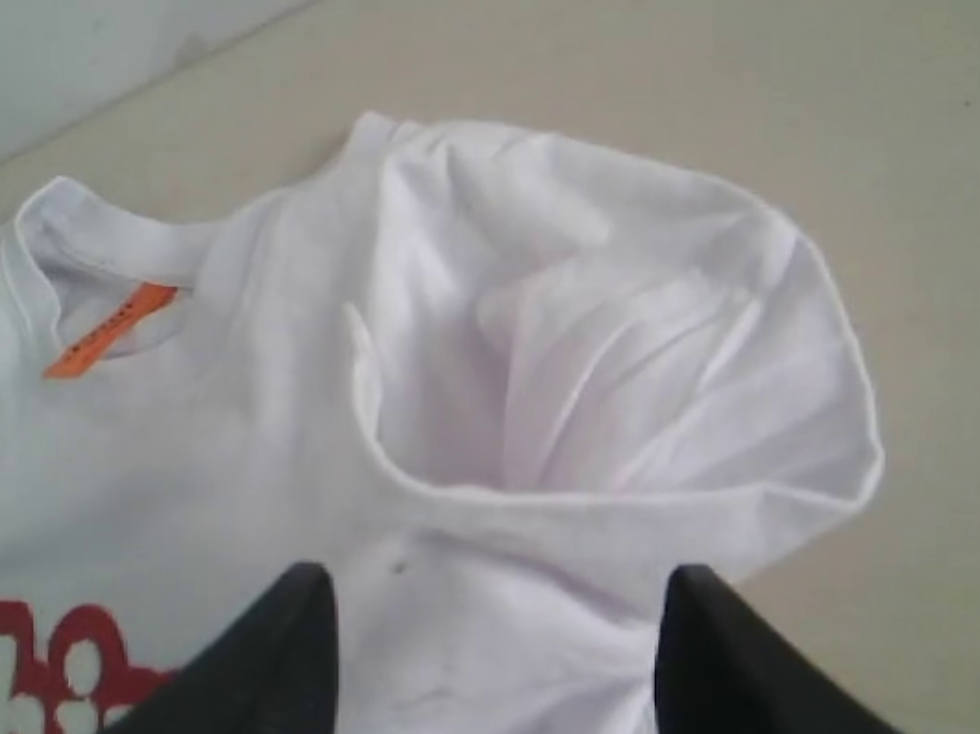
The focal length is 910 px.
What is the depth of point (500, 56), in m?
0.272
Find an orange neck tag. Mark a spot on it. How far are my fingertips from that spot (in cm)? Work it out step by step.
Where the fingertips would meet: pixel (497, 628), depth ≈ 12.0 cm
Orange neck tag: pixel (108, 330), depth ≈ 32.5 cm
Forward = object depth − fingertip depth = 32.5 − 12.0 = 20.5 cm
Right of the fingertips ≈ -13.9 cm
Down from the fingertips ≈ -5.2 cm
Total distance = √(forward² + right² + down²) = √(20.5² + (-13.9)² + (-5.2)²) = 25.3 cm
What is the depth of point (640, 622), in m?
0.203
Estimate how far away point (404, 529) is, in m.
0.236
